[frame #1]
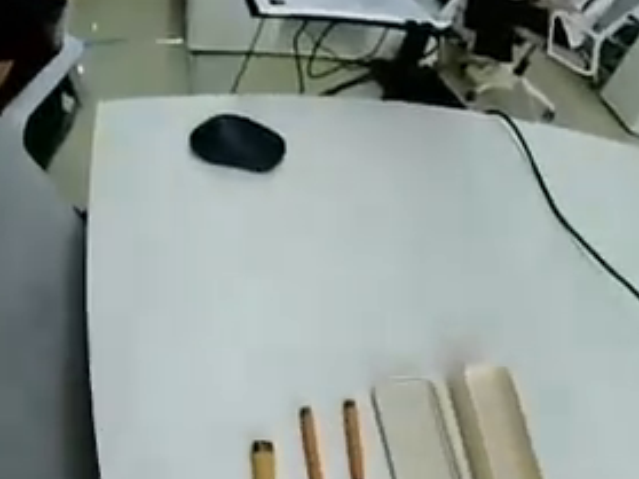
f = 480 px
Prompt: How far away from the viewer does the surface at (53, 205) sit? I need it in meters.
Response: 0.394 metres.

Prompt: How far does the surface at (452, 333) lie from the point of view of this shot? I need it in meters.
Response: 0.429 metres.

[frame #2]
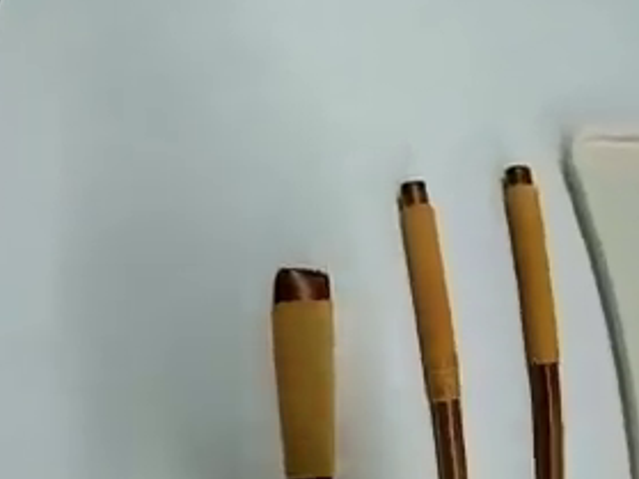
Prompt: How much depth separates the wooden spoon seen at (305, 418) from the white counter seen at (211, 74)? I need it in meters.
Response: 0.048 metres.

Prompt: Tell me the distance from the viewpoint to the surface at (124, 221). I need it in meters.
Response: 0.146 metres.

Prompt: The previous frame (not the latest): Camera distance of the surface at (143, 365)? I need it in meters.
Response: 0.341 metres.

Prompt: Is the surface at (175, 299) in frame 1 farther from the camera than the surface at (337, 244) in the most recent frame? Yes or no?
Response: Yes.

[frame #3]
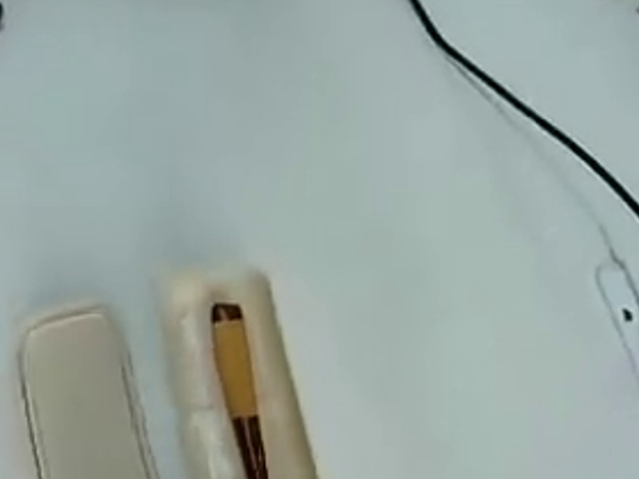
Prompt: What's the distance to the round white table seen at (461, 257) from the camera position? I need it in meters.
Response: 0.282 metres.

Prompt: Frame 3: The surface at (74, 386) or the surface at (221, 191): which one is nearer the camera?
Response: The surface at (74, 386).

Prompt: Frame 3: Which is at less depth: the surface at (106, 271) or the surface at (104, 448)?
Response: The surface at (104, 448).

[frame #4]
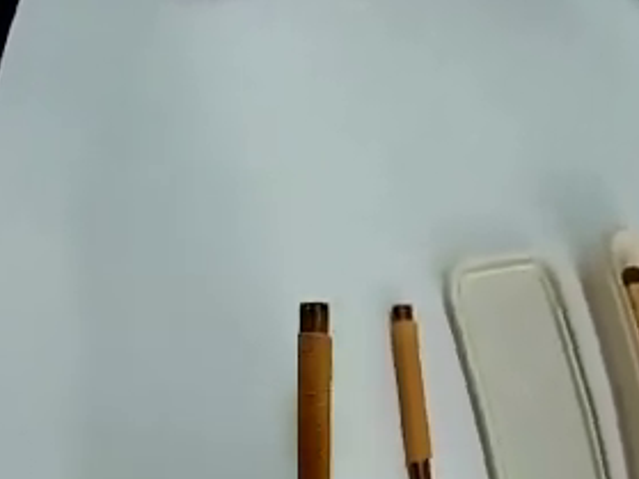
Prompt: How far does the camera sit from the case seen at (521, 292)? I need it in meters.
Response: 0.203 metres.

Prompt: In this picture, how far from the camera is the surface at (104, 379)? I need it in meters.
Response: 0.172 metres.

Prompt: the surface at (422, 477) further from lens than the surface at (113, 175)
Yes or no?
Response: No.

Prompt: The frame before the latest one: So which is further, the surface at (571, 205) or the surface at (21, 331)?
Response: The surface at (571, 205).

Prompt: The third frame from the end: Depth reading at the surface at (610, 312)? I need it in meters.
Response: 0.136 metres.

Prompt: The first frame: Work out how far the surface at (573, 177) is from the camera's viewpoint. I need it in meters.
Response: 0.688 metres.

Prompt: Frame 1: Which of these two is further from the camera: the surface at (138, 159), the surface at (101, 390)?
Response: The surface at (138, 159).

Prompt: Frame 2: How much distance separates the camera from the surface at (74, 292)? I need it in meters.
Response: 0.137 metres.

